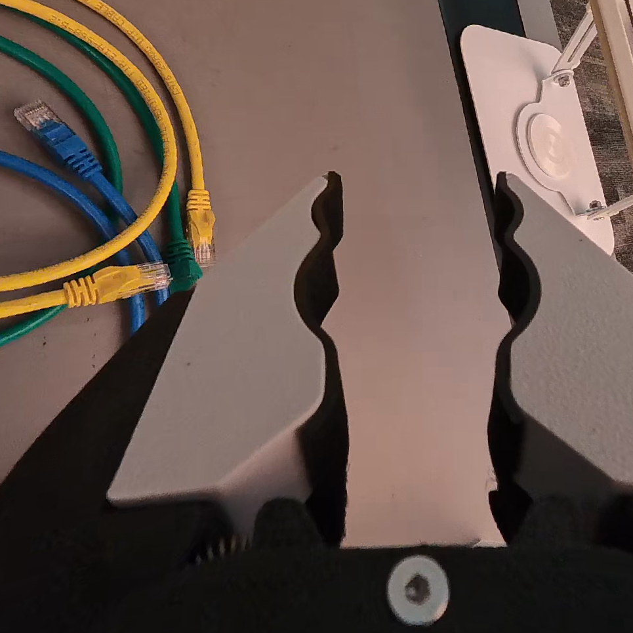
The photo places point (369, 410) at a depth of 32.9 cm.
Point (176, 2) is at a depth of 29.3 cm.
The photo places point (609, 296) at a depth of 8.5 cm.
The range from the camera to point (583, 527) is 6.6 cm.
From where the picture was taken, point (239, 187) is about 30.2 cm away.
